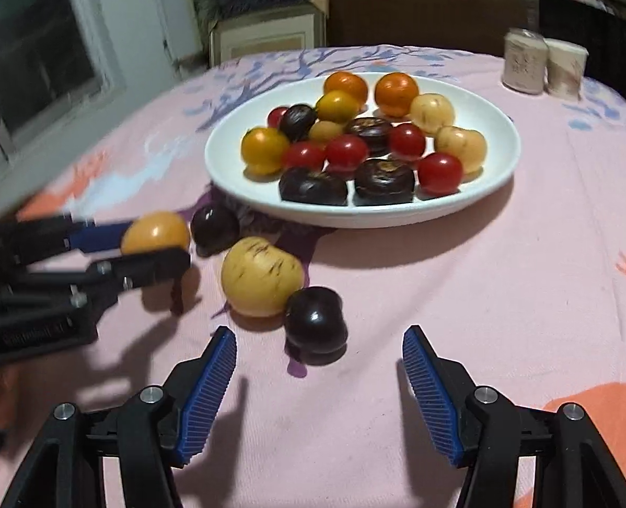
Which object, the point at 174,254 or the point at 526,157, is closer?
the point at 174,254

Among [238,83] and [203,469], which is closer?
[203,469]

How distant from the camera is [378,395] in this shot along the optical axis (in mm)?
131

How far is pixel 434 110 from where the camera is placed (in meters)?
0.244

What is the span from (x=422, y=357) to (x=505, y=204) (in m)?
0.157

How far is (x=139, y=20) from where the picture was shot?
1.028 meters

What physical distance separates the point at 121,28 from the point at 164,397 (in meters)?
1.605

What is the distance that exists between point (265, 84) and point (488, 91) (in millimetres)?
333

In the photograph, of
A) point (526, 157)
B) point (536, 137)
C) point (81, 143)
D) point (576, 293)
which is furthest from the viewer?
point (81, 143)

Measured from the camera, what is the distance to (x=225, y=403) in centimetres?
13.8

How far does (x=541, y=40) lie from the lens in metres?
0.283

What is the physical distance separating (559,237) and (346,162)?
15.8 centimetres

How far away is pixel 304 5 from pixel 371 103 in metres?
1.202

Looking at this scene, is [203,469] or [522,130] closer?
[203,469]

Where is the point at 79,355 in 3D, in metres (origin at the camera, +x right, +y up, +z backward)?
(-0.156, -0.068, -0.165)

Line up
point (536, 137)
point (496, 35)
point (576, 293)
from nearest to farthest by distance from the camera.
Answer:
point (576, 293) → point (536, 137) → point (496, 35)

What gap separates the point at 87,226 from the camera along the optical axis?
160mm

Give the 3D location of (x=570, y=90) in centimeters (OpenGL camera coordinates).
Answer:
(37.2, 23.8, -30.8)

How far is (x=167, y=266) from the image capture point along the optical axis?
15.1 cm

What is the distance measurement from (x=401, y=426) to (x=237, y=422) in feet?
0.240

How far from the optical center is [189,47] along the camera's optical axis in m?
1.333

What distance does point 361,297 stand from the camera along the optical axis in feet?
0.554

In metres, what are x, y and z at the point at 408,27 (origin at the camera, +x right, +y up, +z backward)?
(0.378, 0.910, -1.019)
